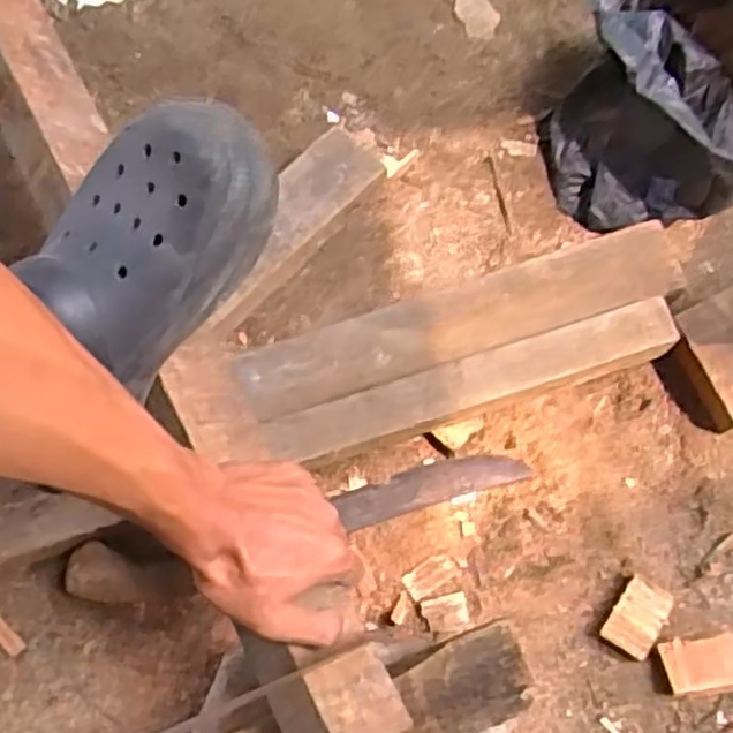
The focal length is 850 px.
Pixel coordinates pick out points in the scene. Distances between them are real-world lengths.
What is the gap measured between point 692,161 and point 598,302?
122 mm

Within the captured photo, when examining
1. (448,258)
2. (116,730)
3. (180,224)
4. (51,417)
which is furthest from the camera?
(448,258)

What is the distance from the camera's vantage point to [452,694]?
1.750 ft

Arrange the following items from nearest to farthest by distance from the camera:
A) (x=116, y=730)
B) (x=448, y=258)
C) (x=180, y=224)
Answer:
(x=180, y=224) → (x=116, y=730) → (x=448, y=258)

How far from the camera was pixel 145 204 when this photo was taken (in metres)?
0.497

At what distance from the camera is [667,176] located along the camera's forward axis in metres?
0.679

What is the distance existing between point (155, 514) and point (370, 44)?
52.0 centimetres

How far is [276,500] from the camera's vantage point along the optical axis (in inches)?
19.65

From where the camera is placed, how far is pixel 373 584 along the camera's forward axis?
0.651 metres

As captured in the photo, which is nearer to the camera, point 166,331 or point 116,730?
point 166,331

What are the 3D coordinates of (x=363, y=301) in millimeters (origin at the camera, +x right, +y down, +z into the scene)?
(-3, -54, 718)

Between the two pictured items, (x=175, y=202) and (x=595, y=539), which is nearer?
(x=175, y=202)

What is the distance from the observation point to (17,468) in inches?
13.89

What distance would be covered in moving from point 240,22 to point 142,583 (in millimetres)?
511

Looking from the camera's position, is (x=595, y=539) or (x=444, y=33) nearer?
(x=595, y=539)

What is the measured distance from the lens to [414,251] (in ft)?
2.401

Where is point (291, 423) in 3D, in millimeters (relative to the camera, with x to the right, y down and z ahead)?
(-57, 43, 640)

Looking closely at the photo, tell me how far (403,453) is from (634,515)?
0.624ft

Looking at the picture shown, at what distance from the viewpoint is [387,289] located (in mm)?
719

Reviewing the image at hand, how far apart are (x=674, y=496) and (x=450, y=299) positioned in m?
0.237

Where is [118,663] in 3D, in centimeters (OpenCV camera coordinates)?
(-19.1, 22.8, 64.2)

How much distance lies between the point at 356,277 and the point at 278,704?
1.204ft

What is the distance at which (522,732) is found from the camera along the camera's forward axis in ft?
2.082
